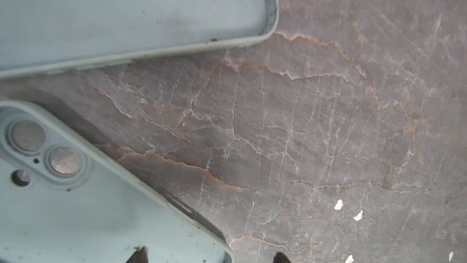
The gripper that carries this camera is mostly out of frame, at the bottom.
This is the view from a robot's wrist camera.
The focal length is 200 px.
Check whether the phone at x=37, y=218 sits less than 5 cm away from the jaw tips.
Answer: No
